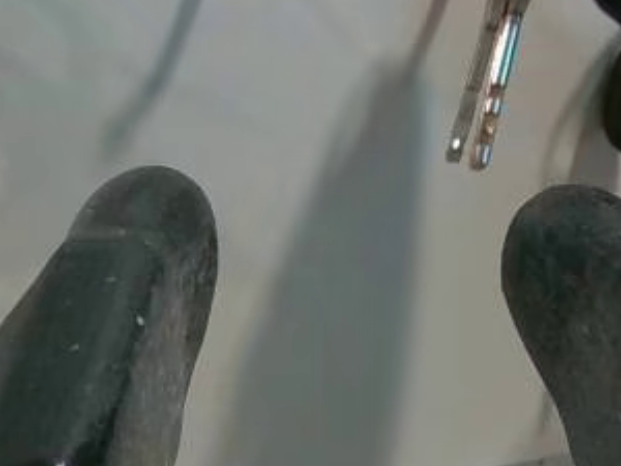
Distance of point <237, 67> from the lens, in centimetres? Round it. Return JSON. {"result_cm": 19}
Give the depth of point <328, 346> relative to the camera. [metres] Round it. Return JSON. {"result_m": 0.23}
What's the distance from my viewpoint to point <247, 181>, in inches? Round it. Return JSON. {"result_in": 8}
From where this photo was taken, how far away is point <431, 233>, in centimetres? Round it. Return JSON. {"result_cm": 23}
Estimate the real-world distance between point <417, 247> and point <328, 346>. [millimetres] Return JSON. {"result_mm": 36}
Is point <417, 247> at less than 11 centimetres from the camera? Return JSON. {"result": false}
